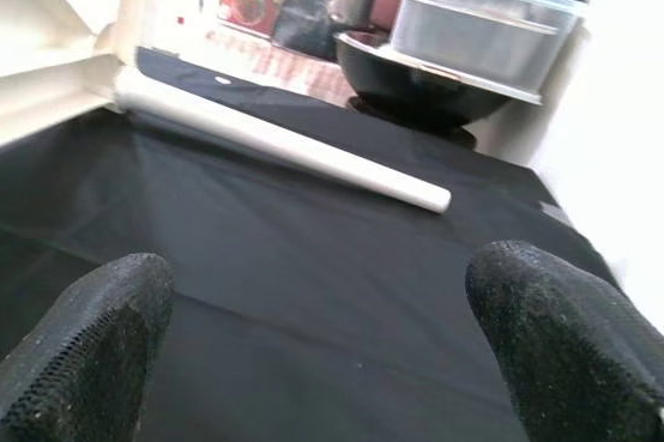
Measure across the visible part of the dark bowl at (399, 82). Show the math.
Real size: about 28.2 cm
Endpoints: (337, 52), (474, 120)
Size in the image = sqrt((474 - 337)^2 + (120 - 52)^2) = 153 px
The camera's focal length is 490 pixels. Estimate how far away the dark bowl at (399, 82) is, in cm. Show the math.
Distance from the camera = focal length * real size / size in the image = 490 * 28.2 / 153 = 90.3 cm
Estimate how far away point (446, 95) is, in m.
0.824
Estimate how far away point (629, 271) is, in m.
0.458
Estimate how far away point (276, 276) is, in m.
0.367
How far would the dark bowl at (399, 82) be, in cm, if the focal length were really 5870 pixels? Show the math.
Distance from the camera = focal length * real size / size in the image = 5870 * 28.2 / 153 = 1081.9 cm
